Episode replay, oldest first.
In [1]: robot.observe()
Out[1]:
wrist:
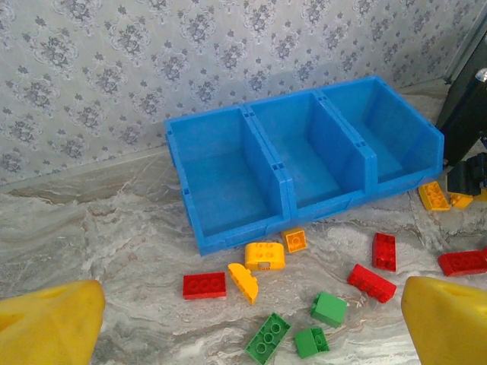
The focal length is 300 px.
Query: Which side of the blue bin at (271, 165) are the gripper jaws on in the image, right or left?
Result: Left
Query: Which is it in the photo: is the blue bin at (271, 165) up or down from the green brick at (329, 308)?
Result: Up
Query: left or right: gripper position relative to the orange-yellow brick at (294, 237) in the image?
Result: Left
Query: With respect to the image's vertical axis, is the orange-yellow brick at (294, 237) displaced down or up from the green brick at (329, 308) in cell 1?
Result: Up
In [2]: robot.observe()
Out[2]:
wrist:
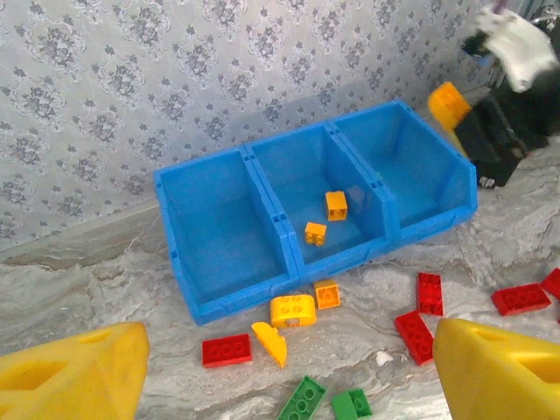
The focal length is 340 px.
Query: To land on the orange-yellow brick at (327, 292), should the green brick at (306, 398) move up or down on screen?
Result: Up
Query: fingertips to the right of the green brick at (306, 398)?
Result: No
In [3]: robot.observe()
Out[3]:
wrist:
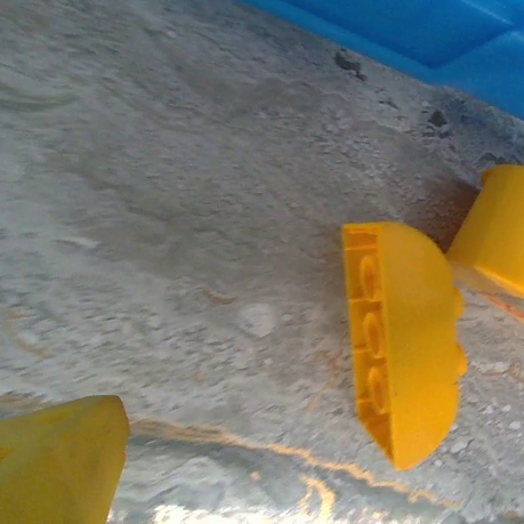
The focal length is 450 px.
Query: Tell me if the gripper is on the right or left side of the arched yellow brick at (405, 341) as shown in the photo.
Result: Left
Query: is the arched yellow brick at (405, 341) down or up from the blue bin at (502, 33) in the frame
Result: Down
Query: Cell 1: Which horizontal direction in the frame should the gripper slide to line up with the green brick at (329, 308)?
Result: Right
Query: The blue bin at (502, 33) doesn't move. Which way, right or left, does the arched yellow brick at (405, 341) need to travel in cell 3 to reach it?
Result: Right
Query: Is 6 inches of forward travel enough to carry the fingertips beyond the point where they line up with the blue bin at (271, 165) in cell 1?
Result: No
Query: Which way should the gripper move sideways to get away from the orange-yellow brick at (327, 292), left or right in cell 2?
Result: Left
